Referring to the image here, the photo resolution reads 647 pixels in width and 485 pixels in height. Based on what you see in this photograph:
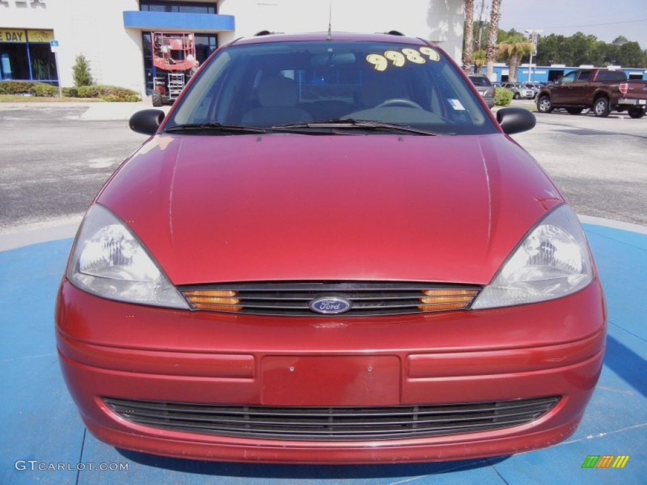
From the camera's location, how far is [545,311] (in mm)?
1588

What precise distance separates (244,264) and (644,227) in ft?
15.5

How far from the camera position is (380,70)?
9.52ft

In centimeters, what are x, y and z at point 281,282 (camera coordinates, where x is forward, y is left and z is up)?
(157, 12, -11)

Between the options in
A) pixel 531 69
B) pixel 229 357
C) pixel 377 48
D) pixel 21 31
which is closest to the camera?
pixel 229 357

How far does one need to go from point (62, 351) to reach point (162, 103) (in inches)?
136

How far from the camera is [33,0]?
27656 mm

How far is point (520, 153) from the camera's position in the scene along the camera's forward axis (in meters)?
2.26

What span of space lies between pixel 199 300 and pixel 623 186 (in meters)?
6.87

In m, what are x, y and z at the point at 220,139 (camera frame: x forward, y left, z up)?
(2.37, 0.44, 0.44)

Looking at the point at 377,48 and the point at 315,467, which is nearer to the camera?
the point at 315,467

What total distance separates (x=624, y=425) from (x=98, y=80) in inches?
1217

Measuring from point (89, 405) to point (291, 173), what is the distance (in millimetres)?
997

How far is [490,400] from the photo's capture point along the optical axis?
1536 millimetres

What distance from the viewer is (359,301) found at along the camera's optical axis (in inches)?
62.4

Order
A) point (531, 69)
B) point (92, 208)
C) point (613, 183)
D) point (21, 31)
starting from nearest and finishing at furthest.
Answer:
point (92, 208), point (613, 183), point (21, 31), point (531, 69)

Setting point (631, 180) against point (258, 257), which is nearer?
point (258, 257)

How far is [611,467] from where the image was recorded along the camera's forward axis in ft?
6.49

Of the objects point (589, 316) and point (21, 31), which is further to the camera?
point (21, 31)

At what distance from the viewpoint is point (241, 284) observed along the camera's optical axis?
159cm

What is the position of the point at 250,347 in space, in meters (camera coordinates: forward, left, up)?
(1.49, 0.20, -0.28)

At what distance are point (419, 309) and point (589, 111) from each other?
2600 cm

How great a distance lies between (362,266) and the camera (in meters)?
1.58
